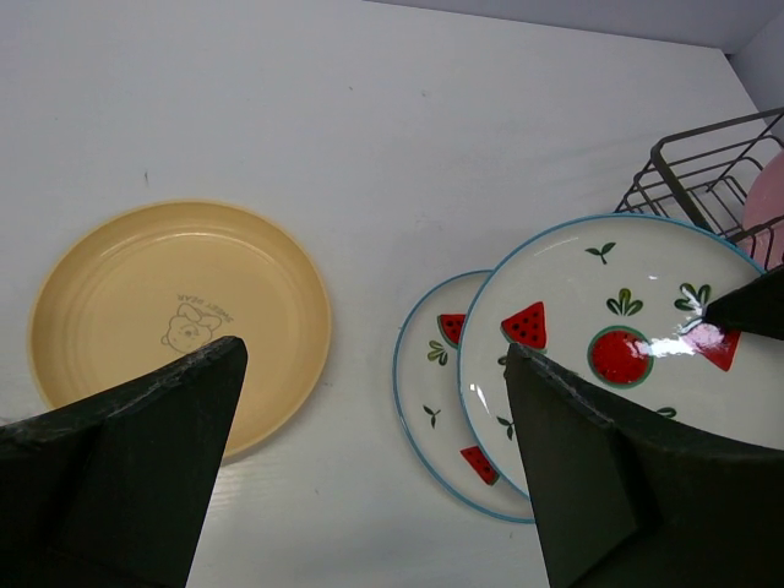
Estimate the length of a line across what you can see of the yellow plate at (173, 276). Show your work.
True span: about 19.6 cm
Opposite edges: (47, 280), (324, 357)
Span in pixels = sqrt((324 - 47)^2 + (357 - 280)^2) = 288 px
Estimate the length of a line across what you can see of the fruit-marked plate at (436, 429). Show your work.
True span: about 17.4 cm
Opposite edges: (433, 288), (472, 506)
Span in pixels = sqrt((472 - 433)^2 + (506 - 288)^2) = 221 px
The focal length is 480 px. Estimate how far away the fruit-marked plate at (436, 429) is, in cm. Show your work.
Distance = focal length * true span / span in pixels = 480 * 17.4 / 221 = 37.8 cm
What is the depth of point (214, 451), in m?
0.128
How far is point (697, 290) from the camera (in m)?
0.299
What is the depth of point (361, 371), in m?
0.377
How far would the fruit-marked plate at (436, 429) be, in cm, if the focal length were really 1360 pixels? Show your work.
Distance = focal length * true span / span in pixels = 1360 * 17.4 / 221 = 107.1 cm
